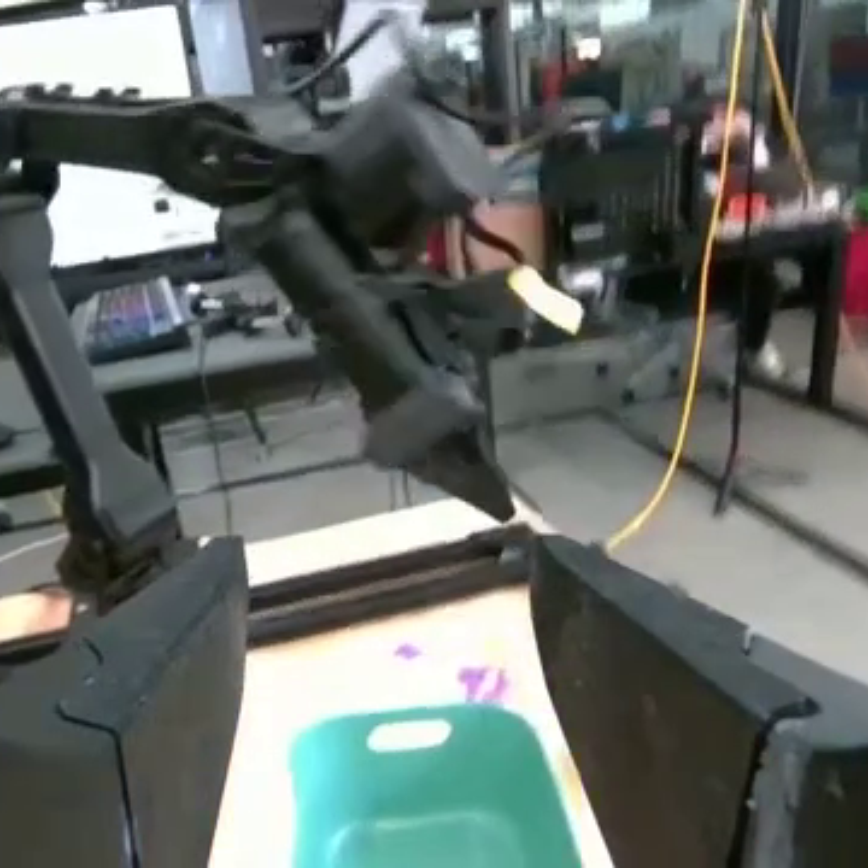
fingertips to the green bin at pixel 437,804 along approach axis: 26.7 cm.
L/R of the green bin at pixel 437,804 w.r.t. gripper: Right.
vertical error from the tool axis to the green bin at pixel 437,804, wrist view: 32.2 cm down.
